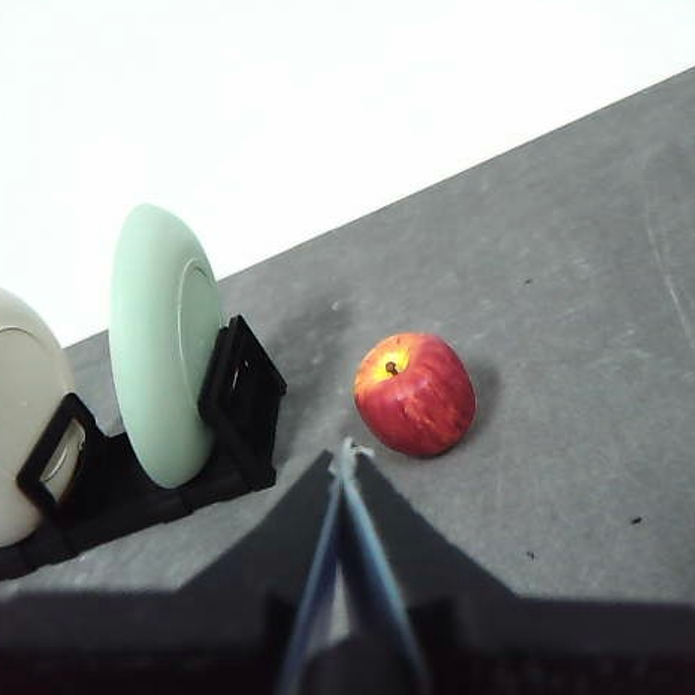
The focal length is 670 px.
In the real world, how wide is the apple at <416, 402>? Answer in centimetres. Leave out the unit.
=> 7.6
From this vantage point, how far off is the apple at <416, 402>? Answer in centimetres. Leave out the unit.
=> 38.3
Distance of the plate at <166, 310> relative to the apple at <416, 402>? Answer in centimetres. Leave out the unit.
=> 15.9
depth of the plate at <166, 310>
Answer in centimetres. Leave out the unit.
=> 40.6
